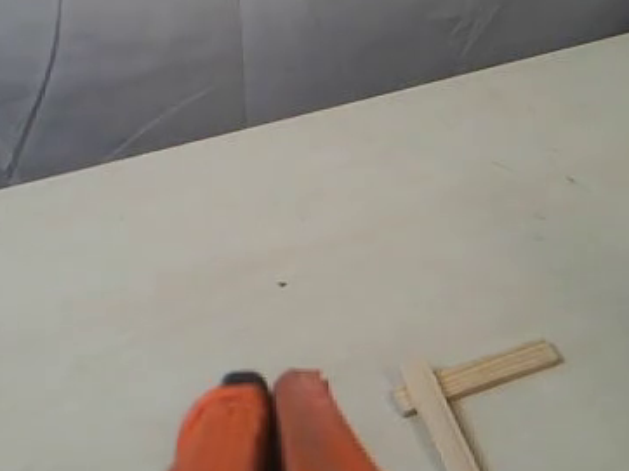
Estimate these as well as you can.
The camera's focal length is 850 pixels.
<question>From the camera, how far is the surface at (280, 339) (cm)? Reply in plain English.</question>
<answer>I'd estimate 56.1 cm.</answer>
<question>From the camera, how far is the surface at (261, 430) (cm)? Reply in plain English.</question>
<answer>I'd estimate 9.8 cm.</answer>
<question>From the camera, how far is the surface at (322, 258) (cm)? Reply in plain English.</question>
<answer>I'd estimate 62.3 cm.</answer>
